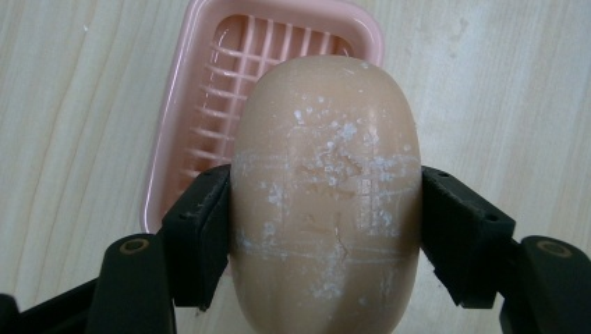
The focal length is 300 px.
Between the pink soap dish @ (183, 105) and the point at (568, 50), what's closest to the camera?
the pink soap dish @ (183, 105)
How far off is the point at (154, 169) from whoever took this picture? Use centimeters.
~12.4 centimeters
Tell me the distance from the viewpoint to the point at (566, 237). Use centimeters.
~15.7 centimeters
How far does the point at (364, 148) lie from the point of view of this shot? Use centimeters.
~7.6 centimeters
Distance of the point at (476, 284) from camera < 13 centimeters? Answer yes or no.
yes
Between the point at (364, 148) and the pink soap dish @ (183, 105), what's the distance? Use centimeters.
~8.5 centimeters
